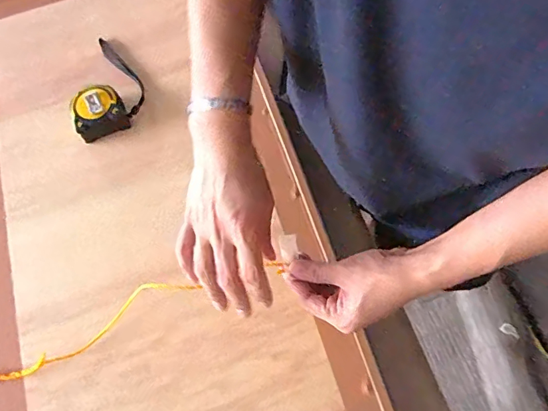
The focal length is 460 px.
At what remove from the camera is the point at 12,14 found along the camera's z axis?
0.720 m

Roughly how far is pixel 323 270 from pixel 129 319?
0.782ft

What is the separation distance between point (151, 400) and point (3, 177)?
35.4cm

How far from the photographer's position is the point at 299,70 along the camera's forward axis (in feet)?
1.465

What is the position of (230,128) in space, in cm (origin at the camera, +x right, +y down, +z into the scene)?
(-3.8, -6.8, 40.7)

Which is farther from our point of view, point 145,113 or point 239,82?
point 145,113

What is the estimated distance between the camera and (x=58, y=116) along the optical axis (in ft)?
2.081

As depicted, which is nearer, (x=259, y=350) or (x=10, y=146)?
(x=259, y=350)

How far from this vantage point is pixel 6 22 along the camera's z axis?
71.3 cm

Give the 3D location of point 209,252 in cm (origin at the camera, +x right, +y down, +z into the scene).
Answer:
(-5.8, 4.2, 40.8)

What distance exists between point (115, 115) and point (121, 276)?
0.214 meters

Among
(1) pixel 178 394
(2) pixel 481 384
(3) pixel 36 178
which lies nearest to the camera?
(1) pixel 178 394

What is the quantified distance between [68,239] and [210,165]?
27.7 cm

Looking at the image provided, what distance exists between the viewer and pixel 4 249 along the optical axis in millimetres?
583

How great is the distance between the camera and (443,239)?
16.29 inches

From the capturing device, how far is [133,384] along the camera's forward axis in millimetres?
500

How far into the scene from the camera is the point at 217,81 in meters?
0.403

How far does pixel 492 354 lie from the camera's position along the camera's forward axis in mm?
1241

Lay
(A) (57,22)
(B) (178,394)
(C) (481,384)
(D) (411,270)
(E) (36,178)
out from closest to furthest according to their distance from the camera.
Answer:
(D) (411,270) → (B) (178,394) → (E) (36,178) → (A) (57,22) → (C) (481,384)

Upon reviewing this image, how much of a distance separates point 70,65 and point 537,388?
132.0cm

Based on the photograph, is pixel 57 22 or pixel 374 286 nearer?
pixel 374 286

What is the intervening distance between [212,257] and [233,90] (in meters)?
0.149

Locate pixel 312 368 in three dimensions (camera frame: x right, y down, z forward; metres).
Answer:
(0.042, 0.178, 0.497)
